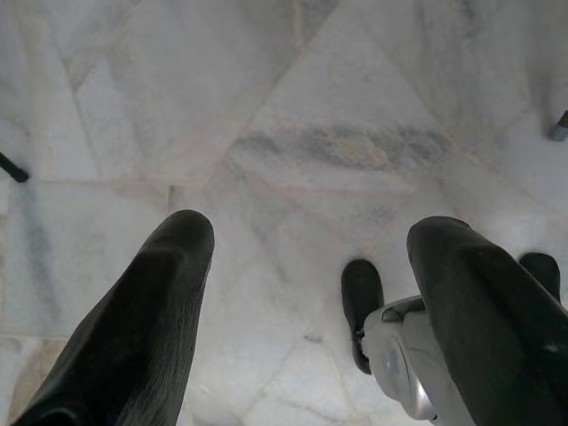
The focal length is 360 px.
the surface at <87, 236> range from camera (cm) = 69.3
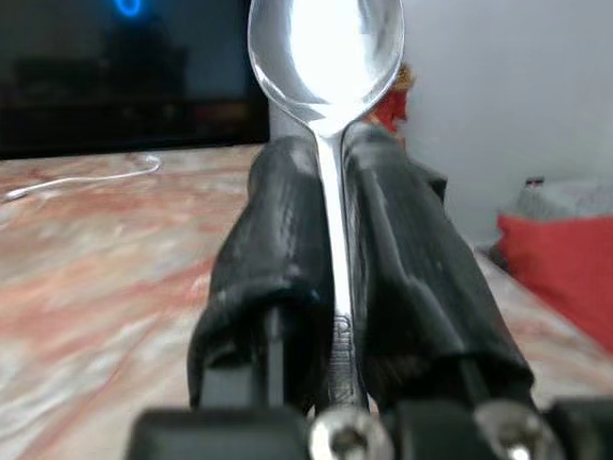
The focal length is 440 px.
the spoon at <326, 30> range from camera (cm) = 10.8
